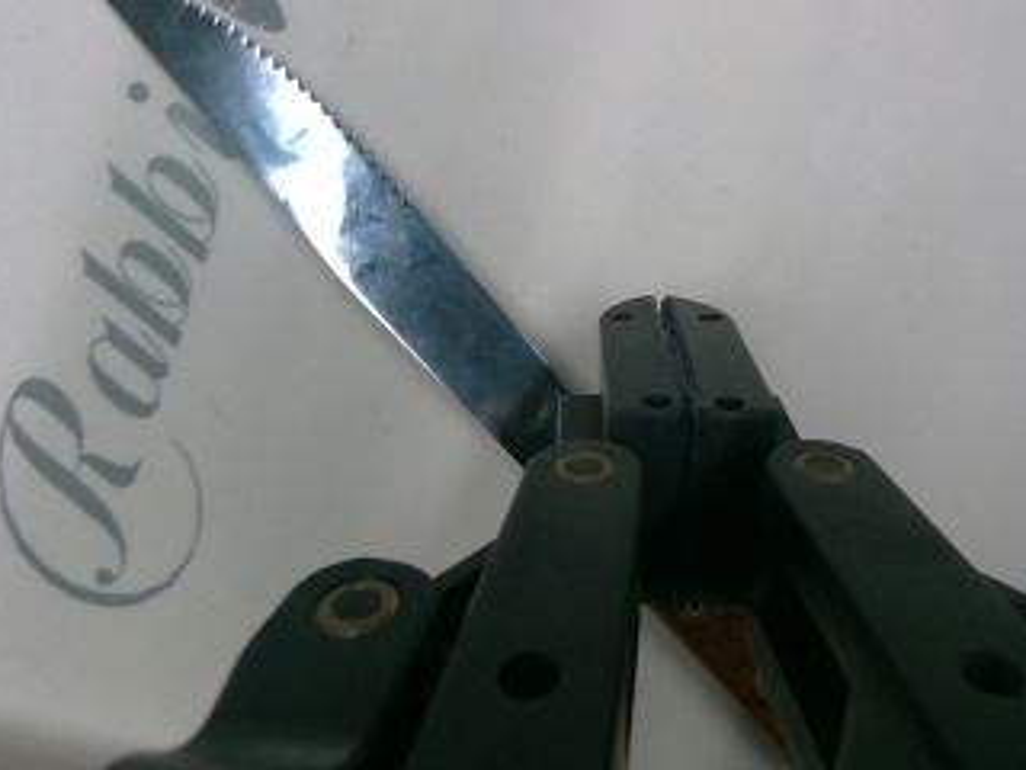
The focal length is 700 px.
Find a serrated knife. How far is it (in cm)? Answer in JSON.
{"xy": [367, 242], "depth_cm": 10.8}
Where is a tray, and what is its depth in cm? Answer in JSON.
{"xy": [973, 194], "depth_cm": 11.5}
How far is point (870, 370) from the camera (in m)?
0.116
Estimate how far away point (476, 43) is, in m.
0.107
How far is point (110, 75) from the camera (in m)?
0.103
